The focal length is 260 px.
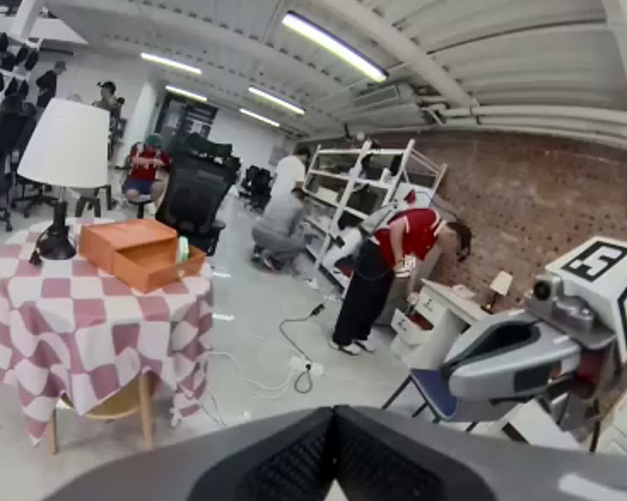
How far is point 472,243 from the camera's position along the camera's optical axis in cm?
243.5

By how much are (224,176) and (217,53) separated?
3.575 metres

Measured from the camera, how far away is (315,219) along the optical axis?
4476mm

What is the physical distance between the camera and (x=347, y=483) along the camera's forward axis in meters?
0.084

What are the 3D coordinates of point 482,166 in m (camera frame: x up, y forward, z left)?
(0.990, 2.550, -1.881)

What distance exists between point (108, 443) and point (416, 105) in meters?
4.137

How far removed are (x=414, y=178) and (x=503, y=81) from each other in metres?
1.557

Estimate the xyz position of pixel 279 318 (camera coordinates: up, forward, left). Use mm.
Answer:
(-571, 2097, 291)

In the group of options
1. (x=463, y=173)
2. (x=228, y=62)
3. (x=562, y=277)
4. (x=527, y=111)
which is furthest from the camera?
(x=228, y=62)

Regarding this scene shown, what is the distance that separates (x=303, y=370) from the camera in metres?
1.567

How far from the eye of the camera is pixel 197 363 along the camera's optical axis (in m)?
0.828

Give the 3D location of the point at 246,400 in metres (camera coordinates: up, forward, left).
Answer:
(-0.763, 1.162, 0.350)

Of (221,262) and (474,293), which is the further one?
(221,262)

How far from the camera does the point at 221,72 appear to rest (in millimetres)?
4415

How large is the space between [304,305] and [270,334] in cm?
75.3

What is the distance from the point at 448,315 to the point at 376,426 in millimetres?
2212

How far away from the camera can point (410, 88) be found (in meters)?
3.051

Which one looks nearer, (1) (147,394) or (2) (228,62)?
(1) (147,394)

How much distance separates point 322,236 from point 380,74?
247.2 centimetres

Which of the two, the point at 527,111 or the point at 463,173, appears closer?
the point at 527,111

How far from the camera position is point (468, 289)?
2.283 m

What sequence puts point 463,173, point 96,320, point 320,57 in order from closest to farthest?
point 96,320 → point 463,173 → point 320,57

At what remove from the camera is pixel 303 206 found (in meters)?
3.245
